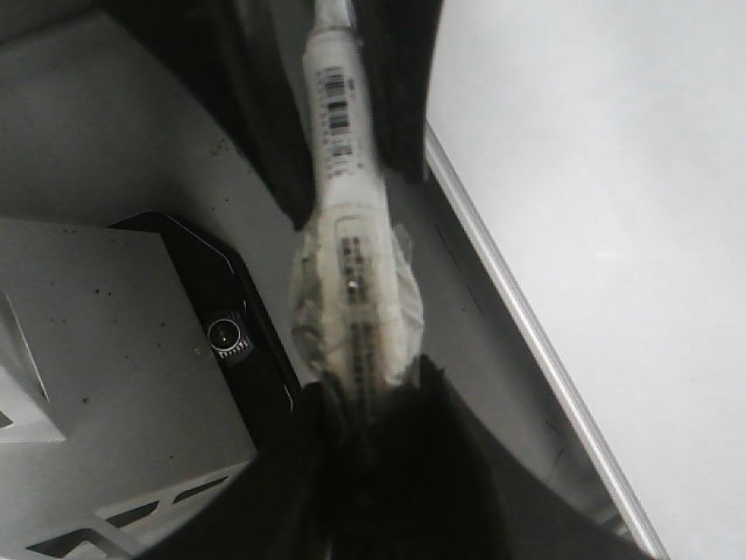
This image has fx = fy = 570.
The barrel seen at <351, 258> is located 3.4 cm from the end effector's fingertips.
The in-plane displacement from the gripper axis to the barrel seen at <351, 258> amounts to 0.7 cm left and 3.2 cm up.
